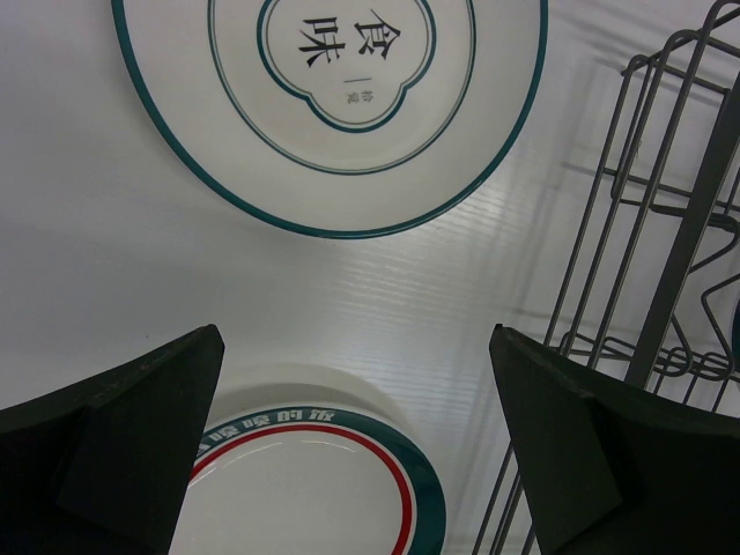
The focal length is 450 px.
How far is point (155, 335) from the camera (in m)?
0.24
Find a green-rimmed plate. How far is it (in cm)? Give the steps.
Location: (348, 118)
Edge pixels: (153, 119), (524, 119)
Size in the image = 524 − 153 = 371 px
Actual size ≈ 18.2 cm
Depth = focal length × actual size / size in the image = 450 × 18.2 / 371 = 22.1 cm
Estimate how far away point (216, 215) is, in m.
0.23
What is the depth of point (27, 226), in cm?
21.0
